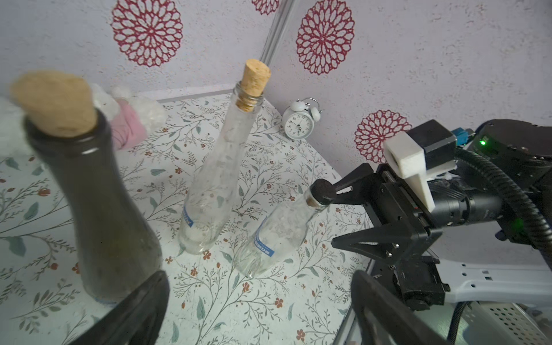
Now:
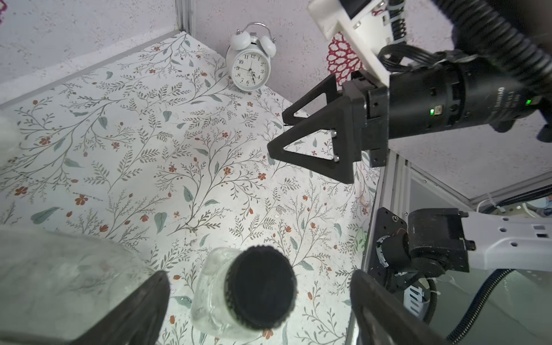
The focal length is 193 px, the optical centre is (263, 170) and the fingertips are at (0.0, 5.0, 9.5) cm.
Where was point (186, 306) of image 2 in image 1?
[228, 261]
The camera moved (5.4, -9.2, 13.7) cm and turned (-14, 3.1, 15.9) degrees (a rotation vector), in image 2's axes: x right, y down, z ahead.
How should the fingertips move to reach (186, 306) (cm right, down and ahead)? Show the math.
In image 1: (228, 261)
Lens distortion: small
Without the rotation = (228, 261) rotated by (14, -3.1, -15.9) degrees = (239, 216)
Parallax in y = 216 - 306 = -90 px
Pixels from centre = 216 - 170 = 46 px
Depth = (focal length * move down - pixels from centre * move ahead) / parallax = (193 * (-9.2) - 46 * 13.7) / (-90) = (-1775.6 - 630.2) / (-90) = -2405.8 / (-90) = 26.7 cm
Right of the camera: about -10.5 cm
Down from the camera: about 17.7 cm
Offset = (right, down, depth) - fingertips = (-10.5, 17.7, 26.7) - (0.0, 5.0, 9.5) = (-10.5, 12.7, 17.2) cm
Between the fingers? no
